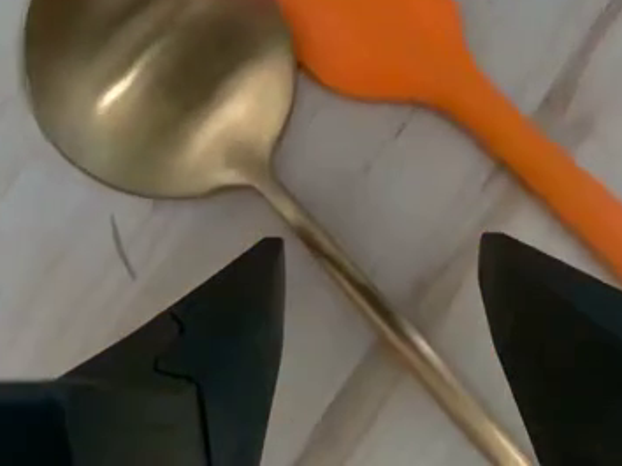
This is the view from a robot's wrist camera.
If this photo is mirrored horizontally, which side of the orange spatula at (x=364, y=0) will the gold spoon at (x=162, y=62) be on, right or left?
right
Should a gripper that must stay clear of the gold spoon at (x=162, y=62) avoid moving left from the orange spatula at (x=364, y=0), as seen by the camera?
yes
